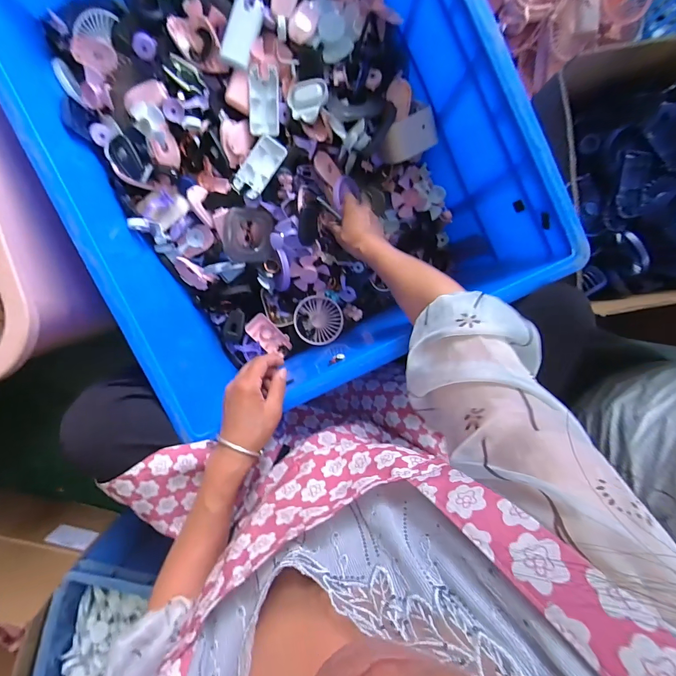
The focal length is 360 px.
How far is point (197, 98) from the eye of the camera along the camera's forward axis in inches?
20.24

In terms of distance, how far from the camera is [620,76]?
531mm

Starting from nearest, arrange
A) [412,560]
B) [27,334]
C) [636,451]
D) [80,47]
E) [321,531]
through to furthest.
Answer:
[412,560], [321,531], [27,334], [80,47], [636,451]

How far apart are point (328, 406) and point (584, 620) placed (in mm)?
460

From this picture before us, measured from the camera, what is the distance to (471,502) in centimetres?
21.4

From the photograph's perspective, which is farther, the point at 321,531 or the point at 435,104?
the point at 435,104

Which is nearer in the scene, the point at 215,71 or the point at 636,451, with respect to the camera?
the point at 215,71

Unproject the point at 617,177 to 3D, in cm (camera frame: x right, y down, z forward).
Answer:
(41.9, -24.3, 55.8)

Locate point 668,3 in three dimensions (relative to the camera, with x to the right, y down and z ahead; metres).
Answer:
(0.554, -0.565, 0.613)

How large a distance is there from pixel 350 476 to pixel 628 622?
0.19m

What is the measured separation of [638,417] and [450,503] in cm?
59.2

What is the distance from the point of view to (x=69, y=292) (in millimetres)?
500

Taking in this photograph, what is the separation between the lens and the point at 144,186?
528 mm

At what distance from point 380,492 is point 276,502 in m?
0.09

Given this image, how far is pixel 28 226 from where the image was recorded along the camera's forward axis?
448mm

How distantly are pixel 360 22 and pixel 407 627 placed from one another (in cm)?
69.2

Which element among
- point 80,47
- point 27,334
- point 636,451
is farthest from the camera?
point 636,451

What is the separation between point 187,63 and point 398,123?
0.34 metres

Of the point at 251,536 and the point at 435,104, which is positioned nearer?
the point at 251,536

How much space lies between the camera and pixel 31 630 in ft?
1.85

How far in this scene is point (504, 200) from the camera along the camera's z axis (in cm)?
51.5

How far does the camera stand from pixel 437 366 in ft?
1.03

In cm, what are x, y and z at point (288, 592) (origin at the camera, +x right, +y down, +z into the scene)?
(-3.4, 16.8, 24.7)
